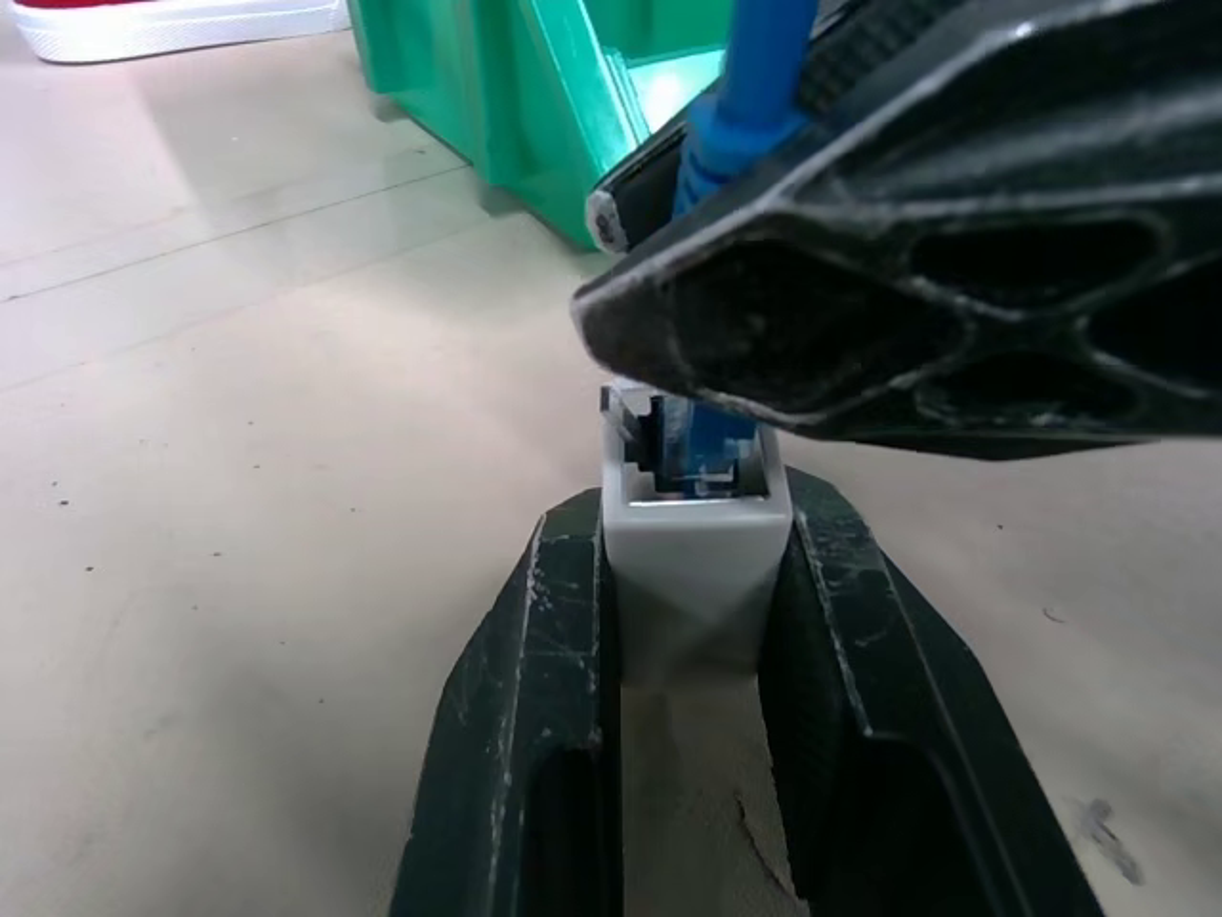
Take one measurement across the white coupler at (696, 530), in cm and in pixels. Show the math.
Physical size ≈ 1.7 cm
Edge pixels: (604, 532), (791, 529)
Apparent size = √((791 − 604)² + (532 − 529)²) = 187 px
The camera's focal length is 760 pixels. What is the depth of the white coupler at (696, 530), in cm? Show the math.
Distance from the camera = focal length × physical size / apparent size = 760 × 1.7 / 187 = 6.9 cm
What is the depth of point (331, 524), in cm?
12.0
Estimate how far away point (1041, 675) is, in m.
0.097
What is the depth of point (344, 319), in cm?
17.2
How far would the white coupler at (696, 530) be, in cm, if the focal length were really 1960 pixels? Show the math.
Distance from the camera = focal length × physical size / apparent size = 1960 × 1.7 / 187 = 17.8 cm
